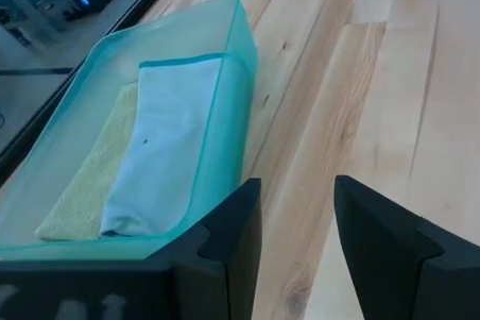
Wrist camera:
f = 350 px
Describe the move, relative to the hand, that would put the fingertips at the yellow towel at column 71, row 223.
left 157 mm / down 99 mm / forward 123 mm
